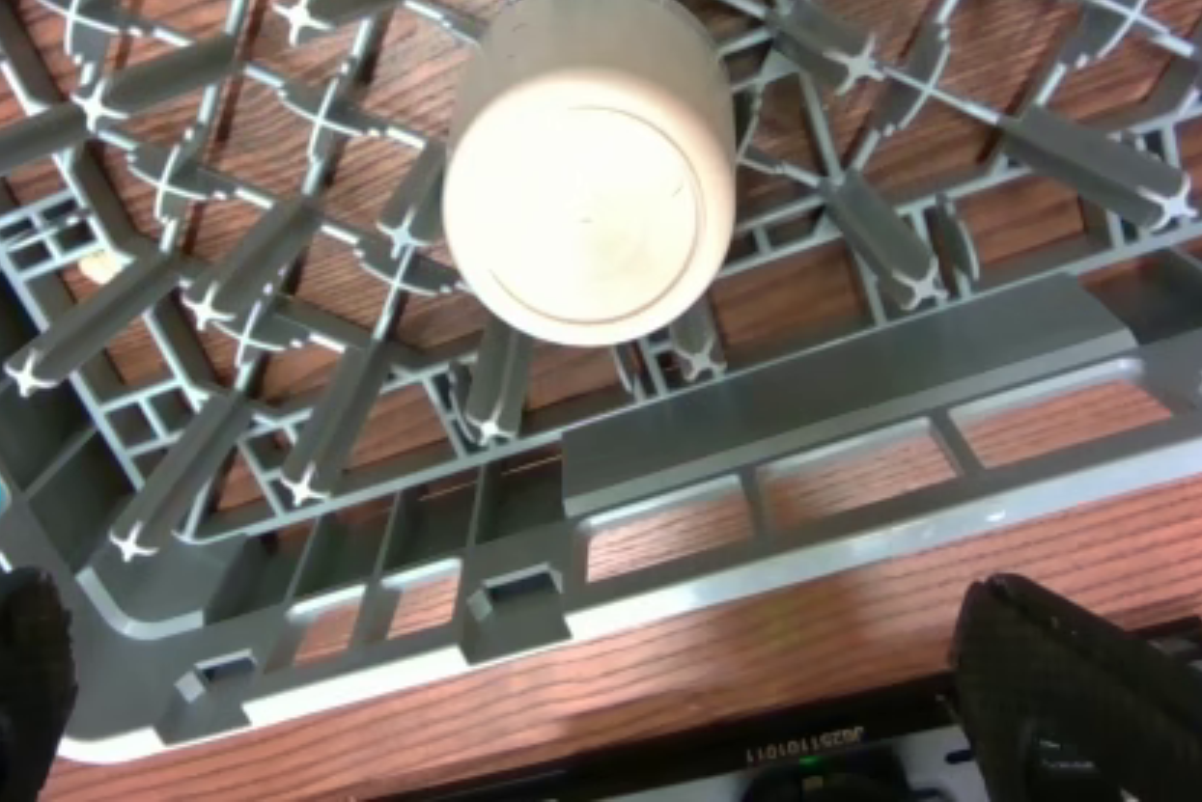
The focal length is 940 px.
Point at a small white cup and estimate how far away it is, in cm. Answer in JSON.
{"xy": [583, 166], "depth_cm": 17.5}
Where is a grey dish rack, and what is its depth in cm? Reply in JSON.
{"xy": [986, 340], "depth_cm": 26.6}
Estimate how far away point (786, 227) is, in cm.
28.7
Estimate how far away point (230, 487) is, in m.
0.344
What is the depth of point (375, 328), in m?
0.321
